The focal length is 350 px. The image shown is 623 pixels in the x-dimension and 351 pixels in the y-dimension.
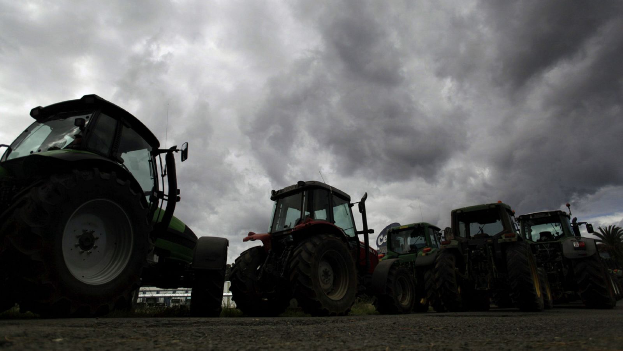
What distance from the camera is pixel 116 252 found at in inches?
146

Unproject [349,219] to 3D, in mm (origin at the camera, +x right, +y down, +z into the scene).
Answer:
(771, 897, 7156)

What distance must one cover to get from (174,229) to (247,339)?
12.2 ft

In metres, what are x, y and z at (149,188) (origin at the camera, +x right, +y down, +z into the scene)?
(-2.26, 0.18, 4.91)

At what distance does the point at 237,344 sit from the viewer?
68.0 inches

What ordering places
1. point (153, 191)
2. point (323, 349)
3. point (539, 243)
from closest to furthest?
1. point (323, 349)
2. point (153, 191)
3. point (539, 243)

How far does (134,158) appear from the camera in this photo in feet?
15.7

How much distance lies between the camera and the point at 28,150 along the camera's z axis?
13.2 feet

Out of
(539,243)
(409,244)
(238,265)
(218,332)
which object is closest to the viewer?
(218,332)

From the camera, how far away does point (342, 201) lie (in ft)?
23.6

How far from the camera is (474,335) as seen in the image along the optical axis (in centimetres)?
218

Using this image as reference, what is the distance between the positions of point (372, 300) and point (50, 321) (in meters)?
8.52

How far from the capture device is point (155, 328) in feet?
7.89

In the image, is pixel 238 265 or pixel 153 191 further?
pixel 238 265

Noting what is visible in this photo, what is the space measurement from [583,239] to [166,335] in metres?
8.65

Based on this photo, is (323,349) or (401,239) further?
(401,239)

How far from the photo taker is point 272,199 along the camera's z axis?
7.22 metres

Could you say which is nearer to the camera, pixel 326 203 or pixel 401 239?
pixel 326 203

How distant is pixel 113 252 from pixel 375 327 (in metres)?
2.75

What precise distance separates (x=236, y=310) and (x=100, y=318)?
3190 mm

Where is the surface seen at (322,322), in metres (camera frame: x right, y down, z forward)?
(0.10, 1.44, 3.45)

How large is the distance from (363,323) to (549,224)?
8.74 meters

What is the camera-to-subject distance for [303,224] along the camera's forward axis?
5.63 m
